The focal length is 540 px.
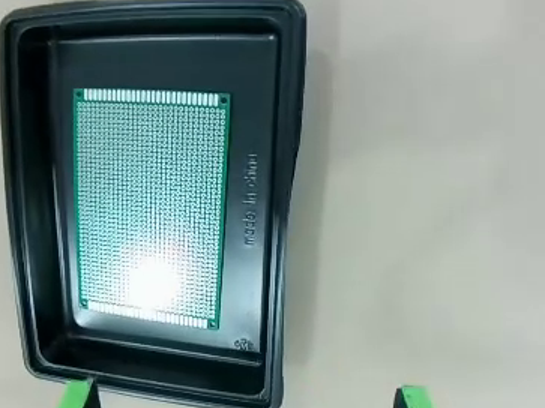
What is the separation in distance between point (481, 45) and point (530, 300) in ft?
0.41

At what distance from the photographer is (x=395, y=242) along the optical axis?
0.817ft

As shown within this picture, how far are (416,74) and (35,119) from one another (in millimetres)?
181

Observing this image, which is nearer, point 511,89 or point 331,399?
point 511,89

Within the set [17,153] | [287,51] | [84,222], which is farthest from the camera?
[84,222]

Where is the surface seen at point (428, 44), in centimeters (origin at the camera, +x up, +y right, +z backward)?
(7.2, 7.0, -22.6)

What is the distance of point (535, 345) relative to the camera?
25.1 cm

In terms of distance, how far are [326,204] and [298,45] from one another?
0.254 feet

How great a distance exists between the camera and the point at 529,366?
0.25 meters

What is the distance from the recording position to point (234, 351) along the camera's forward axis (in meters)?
0.27

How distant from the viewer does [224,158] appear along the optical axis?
0.25 metres

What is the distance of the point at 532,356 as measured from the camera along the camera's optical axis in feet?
0.83

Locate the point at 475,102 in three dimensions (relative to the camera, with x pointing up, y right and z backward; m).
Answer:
(0.047, 0.092, -0.229)

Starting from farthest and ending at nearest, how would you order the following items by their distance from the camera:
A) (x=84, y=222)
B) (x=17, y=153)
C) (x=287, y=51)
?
(x=84, y=222) > (x=17, y=153) > (x=287, y=51)

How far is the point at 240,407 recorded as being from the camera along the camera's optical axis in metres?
0.25

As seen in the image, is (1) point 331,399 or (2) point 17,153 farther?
(1) point 331,399

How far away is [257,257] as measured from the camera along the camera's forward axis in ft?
0.85

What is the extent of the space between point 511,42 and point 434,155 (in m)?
0.06

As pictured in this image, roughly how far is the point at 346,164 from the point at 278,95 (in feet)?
0.16

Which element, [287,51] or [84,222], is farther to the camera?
[84,222]

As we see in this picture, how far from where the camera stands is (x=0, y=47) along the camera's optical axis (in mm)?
219

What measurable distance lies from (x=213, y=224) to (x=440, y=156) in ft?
0.37

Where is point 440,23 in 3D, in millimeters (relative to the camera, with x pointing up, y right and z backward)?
(81, 75, -223)
